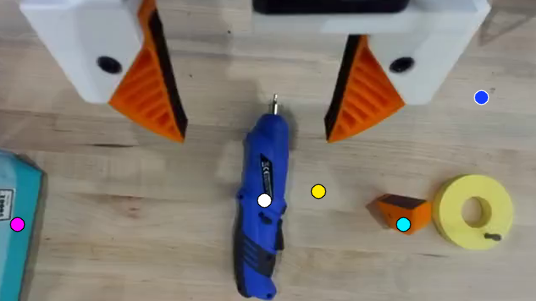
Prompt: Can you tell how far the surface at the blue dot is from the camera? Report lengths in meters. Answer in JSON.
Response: {"estimate_m": 0.390}

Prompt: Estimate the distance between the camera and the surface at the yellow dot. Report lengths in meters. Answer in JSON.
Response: {"estimate_m": 0.375}

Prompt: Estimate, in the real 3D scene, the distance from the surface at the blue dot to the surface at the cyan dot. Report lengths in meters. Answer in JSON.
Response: {"estimate_m": 0.202}

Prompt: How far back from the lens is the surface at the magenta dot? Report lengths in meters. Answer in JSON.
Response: {"estimate_m": 0.333}

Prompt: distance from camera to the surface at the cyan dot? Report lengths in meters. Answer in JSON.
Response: {"estimate_m": 0.322}

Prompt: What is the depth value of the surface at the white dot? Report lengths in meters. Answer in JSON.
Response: {"estimate_m": 0.331}

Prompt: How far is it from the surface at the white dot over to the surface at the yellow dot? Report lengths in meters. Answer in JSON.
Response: {"estimate_m": 0.078}

